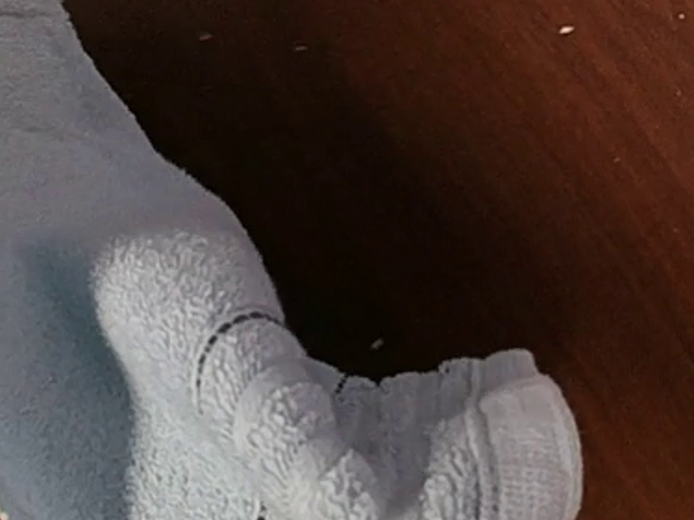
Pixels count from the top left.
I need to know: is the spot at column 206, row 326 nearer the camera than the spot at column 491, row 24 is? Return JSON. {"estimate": true}
